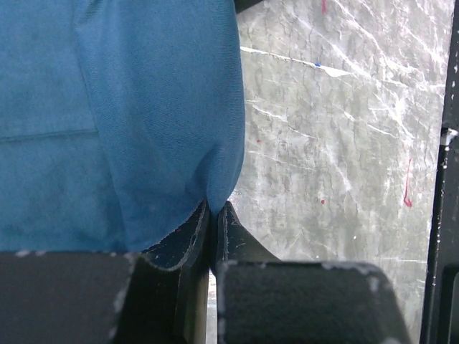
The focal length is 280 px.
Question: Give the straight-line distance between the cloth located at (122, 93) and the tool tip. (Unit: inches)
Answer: 3.1 inches.

